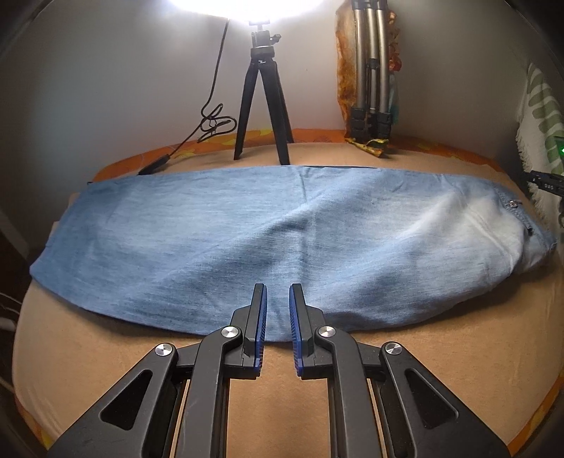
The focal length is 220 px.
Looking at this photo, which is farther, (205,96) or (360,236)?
(205,96)

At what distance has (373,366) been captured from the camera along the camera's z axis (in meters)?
0.063

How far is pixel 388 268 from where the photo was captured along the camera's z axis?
167mm

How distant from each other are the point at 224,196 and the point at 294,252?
0.429ft

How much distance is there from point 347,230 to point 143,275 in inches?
8.37

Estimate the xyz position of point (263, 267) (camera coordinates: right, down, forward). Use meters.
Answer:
(-0.013, 0.029, 0.188)

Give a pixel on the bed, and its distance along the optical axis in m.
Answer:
(441,370), 0.117 m

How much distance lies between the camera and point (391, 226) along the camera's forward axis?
0.217 meters

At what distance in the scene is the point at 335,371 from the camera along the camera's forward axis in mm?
59

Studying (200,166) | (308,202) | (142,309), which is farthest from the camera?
(200,166)

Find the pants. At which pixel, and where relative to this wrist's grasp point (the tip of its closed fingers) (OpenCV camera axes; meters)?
(282, 247), offset (0.004, -0.023, 0.067)

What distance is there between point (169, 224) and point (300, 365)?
0.731 feet

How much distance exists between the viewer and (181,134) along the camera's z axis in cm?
42.5

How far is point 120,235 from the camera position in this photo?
0.680ft

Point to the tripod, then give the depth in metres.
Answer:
(273, 97), 0.252 metres

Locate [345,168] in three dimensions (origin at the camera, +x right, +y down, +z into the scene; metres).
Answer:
(0.100, -0.098, 0.301)

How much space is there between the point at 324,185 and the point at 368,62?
0.245 metres

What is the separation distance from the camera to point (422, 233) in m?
0.196

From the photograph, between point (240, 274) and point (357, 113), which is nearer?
point (240, 274)

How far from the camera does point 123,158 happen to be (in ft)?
1.461
